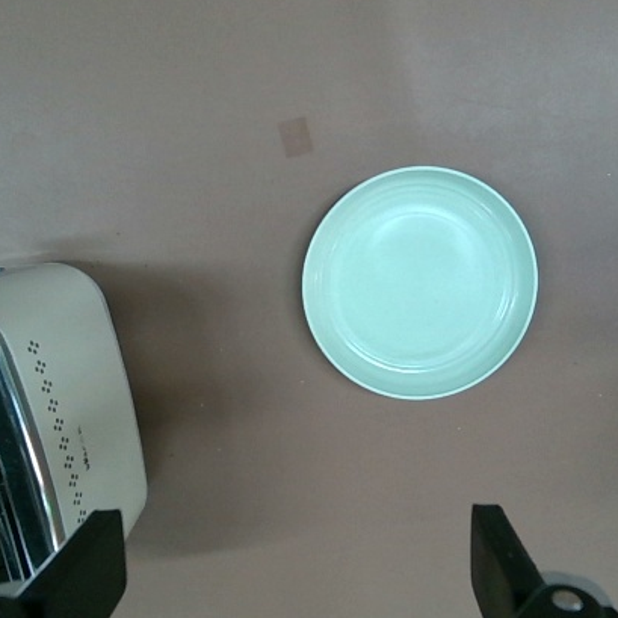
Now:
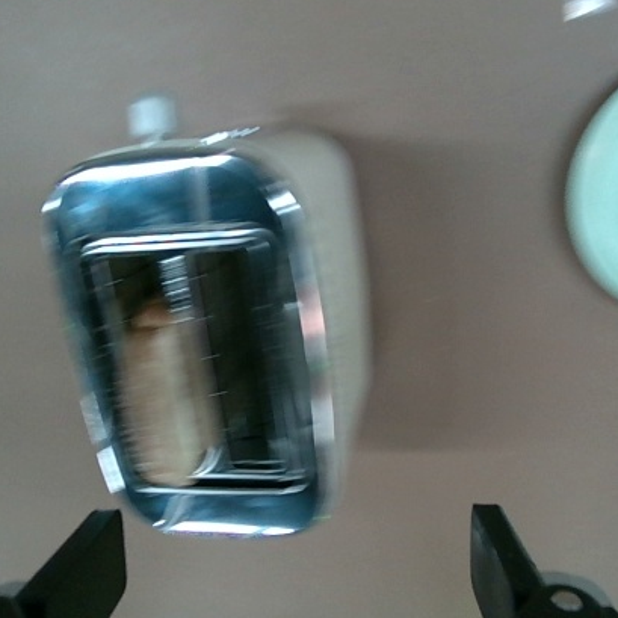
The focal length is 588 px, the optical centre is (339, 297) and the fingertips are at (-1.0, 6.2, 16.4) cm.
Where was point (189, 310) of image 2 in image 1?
out of view
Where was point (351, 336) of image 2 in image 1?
[98, 454]
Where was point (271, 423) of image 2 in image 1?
[1, 552]
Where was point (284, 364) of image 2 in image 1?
[6, 491]
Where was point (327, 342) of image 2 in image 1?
[41, 468]
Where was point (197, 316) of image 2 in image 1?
out of view
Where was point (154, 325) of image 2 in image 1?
out of view
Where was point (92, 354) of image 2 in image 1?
out of view
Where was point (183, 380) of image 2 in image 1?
out of view
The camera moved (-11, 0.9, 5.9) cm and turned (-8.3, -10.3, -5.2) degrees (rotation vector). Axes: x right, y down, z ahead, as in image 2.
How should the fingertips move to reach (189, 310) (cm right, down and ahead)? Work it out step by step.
Same point in image 1: out of view, so can't triangulate
Estimated depth ≈ 33.0 cm
Right of the camera = (x - centre x) × depth / focal length = (189 - 339) × 33.0 / 588 = -8.4 cm
Down from the camera = (y - centre y) × depth / focal length = (310 - 297) × 33.0 / 588 = 0.7 cm
Offset = (right, down, depth) - fingertips = (-8.4, 0.7, 33.0) - (-1.0, 6.2, 16.4) = (-7.4, -5.5, 16.6) cm
Between the fingers? no
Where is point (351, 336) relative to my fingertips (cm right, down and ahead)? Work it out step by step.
Same point in image 1: (98, 454)
Lens distortion: small
Without the rotation = (98, 454) rotated by (8.3, 10.3, 5.2) degrees = (210, 343)
Shift in x = 210 - 351 = -141 px
Pixels from centre = 210 - 339 = -129 px
Depth = (focal length × move right - pixels from centre × move ahead) / shift = (588 × (-11) - (-129) × 5.9) / (-141) = (-6468 - (-761.1)) / (-141) = -5706.9 / (-141) = 40.5 cm
Right of the camera = (x - centre x) × depth / focal length = (351 - 339) × 40.5 / 588 = 0.8 cm
Down from the camera = (y - centre y) × depth / focal length = (336 - 297) × 40.5 / 588 = 2.7 cm
Offset = (right, down, depth) - fingertips = (0.8, 2.7, 40.5) - (-1.0, 6.2, 16.4) = (1.8, -3.5, 24.1) cm
Between the fingers? no
